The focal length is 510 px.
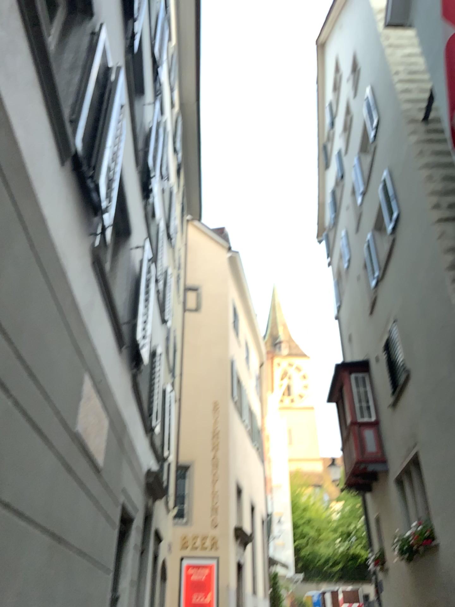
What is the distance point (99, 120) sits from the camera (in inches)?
141

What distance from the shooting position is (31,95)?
2.38 meters

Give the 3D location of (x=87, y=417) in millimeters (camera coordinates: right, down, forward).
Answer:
(-1019, 835, 3707)

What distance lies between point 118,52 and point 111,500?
3.95m

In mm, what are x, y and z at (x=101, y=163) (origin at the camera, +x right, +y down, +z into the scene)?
(-912, -997, 3693)

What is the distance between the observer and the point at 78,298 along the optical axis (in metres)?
3.38

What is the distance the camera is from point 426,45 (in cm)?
344

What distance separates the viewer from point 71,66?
10.7ft

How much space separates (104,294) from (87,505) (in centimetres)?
161

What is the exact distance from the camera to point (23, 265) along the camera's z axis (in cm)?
230

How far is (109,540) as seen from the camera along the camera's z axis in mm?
4398

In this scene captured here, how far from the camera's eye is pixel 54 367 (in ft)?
9.32

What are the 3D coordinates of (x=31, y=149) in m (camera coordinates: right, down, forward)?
(-0.93, -0.71, 2.40)

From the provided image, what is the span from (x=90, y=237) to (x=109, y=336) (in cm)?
105

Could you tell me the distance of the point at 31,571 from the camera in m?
2.47
